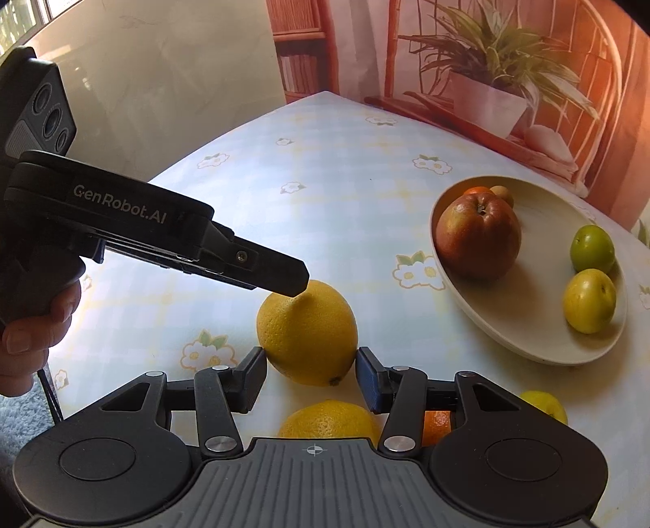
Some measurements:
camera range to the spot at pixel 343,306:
0.143 m
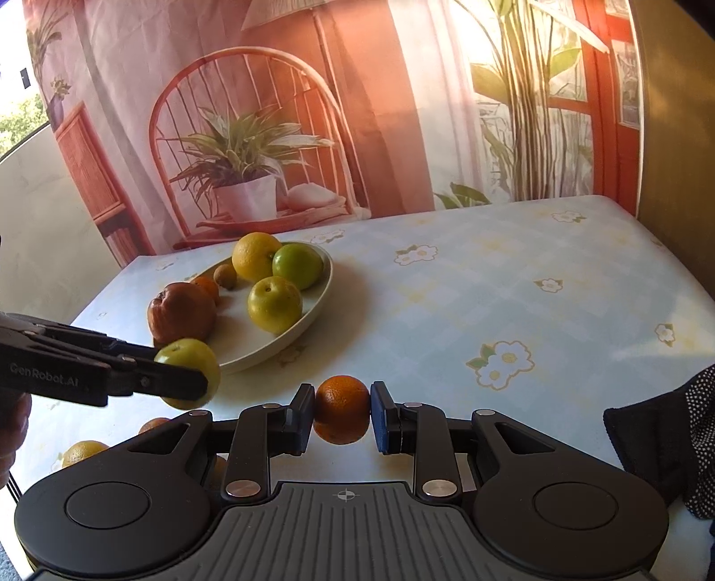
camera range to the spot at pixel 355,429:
0.131 m
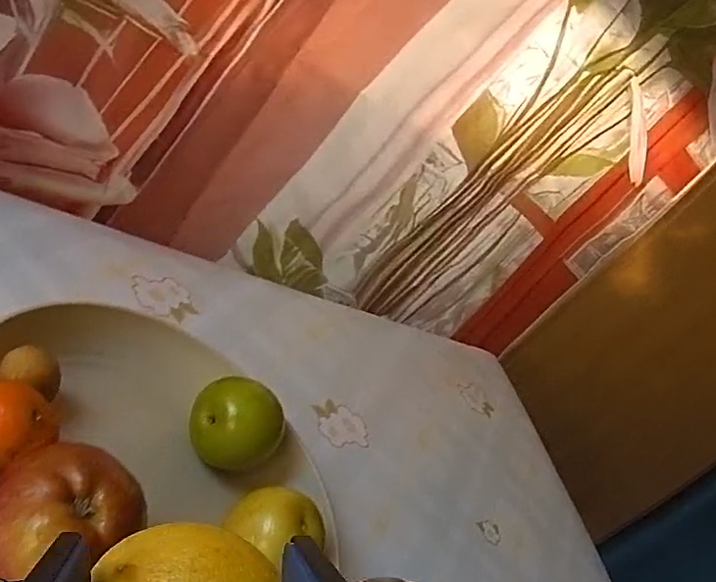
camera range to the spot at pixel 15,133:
0.466 m
